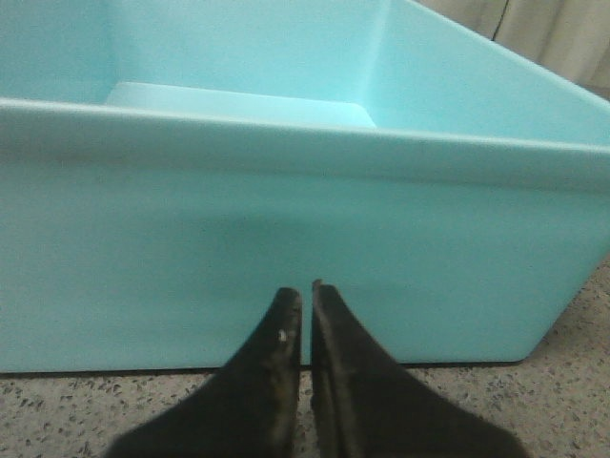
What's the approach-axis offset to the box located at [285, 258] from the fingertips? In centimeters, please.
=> 4
